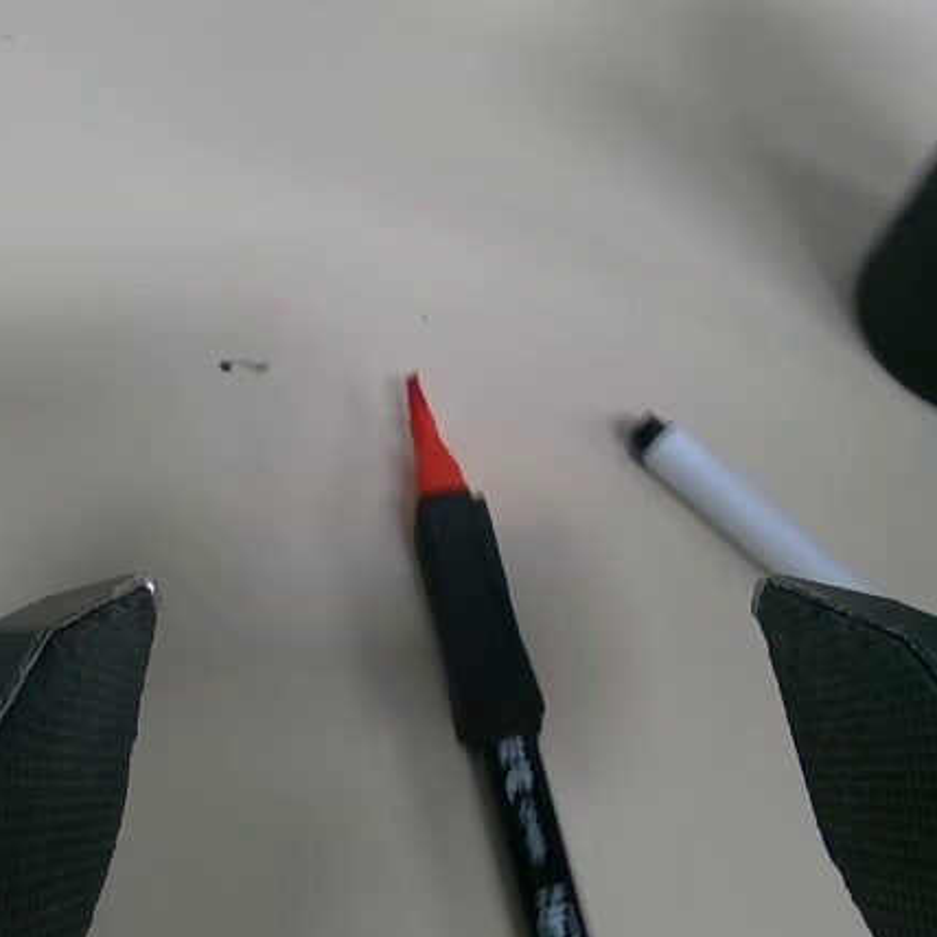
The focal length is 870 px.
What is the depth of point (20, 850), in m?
0.066
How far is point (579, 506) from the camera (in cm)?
16.1
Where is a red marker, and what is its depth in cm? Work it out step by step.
Pixel: (482, 660)
Edges: (453, 727), (543, 706)
Size in pixels = √((543 - 453)² + (727 - 706)²) = 92 px
Real size ≈ 1.4 cm
Depth = focal length × real size / size in pixels = 870 × 1.4 / 92 = 13.2 cm
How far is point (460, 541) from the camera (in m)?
0.148
